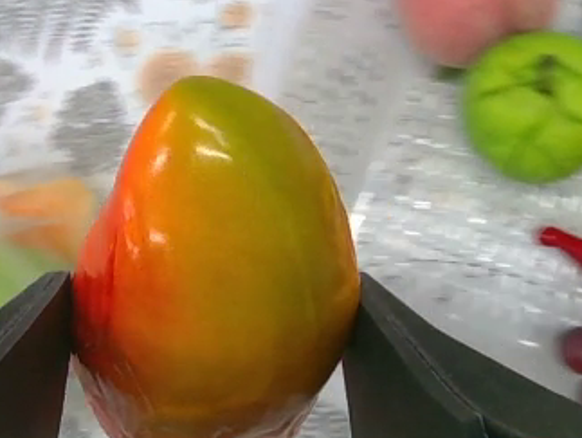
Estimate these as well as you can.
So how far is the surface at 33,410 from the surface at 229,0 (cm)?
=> roughly 36.2 cm
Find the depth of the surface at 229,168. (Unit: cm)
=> About 11.1 cm from the camera.
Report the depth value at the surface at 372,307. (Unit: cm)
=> Its depth is about 12.4 cm.
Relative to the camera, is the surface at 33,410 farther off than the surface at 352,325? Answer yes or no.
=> no
